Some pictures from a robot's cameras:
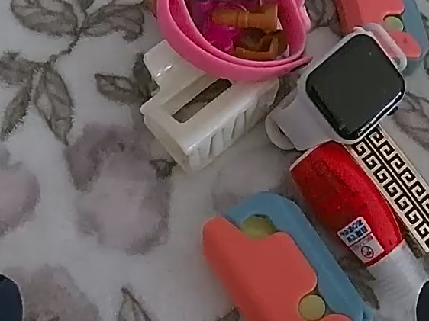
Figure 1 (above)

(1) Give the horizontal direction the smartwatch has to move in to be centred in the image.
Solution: left
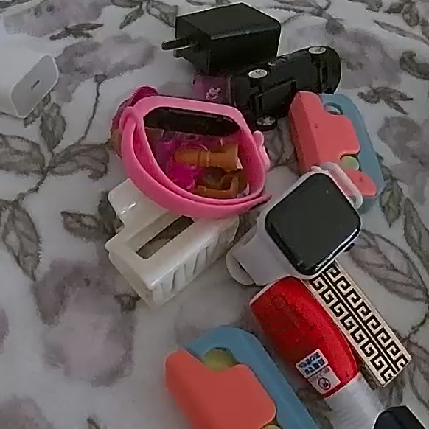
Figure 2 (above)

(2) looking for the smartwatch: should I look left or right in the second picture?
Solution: right
